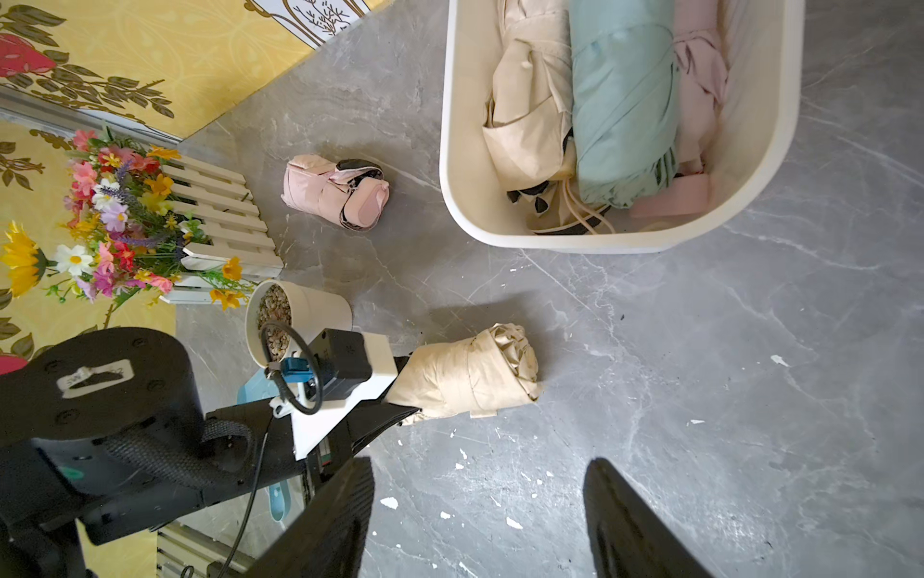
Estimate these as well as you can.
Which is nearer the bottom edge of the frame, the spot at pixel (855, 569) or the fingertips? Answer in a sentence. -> The spot at pixel (855, 569) is closer to the bottom edge than the fingertips.
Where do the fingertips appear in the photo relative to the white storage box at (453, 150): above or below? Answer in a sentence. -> The fingertips appear below the white storage box at (453, 150) in the photo.
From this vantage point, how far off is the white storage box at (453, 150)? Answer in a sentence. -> In this image, the depth of the white storage box is roughly 8.0 inches.
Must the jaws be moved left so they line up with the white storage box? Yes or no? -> yes
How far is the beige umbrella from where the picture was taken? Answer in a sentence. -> From where the picture was taken, the beige umbrella is about 10.7 inches away.
